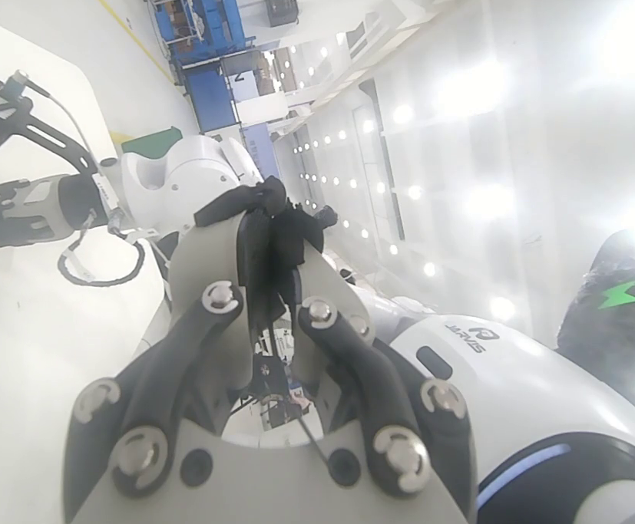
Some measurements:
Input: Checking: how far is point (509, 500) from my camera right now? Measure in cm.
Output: 38.9 centimeters.
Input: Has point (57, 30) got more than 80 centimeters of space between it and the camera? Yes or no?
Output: Yes.
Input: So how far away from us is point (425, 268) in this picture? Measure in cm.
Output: 632.7 centimeters.
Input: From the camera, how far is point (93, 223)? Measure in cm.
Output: 30.8 centimeters.
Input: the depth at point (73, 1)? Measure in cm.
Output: 210.3 centimeters.
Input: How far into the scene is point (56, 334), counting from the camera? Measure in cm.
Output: 43.6 centimeters.
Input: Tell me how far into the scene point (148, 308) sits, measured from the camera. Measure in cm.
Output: 76.6 centimeters.
